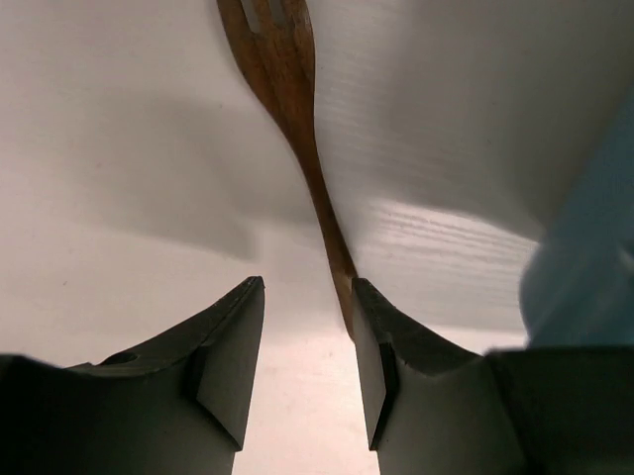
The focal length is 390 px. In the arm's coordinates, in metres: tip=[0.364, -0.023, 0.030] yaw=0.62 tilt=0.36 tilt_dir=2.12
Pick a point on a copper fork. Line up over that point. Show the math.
Copper fork: pixel (297, 109)
Going straight down, the gripper lands at: (304, 263)
Error right in the image ≈ 0.000 m
Error up in the image ≈ 0.064 m
Image right, in the arm's axes = (cos(yaw), sin(yaw)) = (cos(0.62), sin(0.62)) = (0.814, 0.581)
Image up, in the arm's axes = (-sin(yaw), cos(yaw)) = (-0.581, 0.814)
Move = error right × image right + error up × image up = 0.000 × (0.814, 0.581) + 0.064 × (-0.581, 0.814) = (-0.037, 0.052) m
New position = tip + move = (0.364, -0.023) + (-0.037, 0.052) = (0.327, 0.029) m
Distance to move = √((-0.037)² + 0.052²) = 0.064 m
Lined up already (within 0.02 m)? 0.064 ≥ 0.02, so no
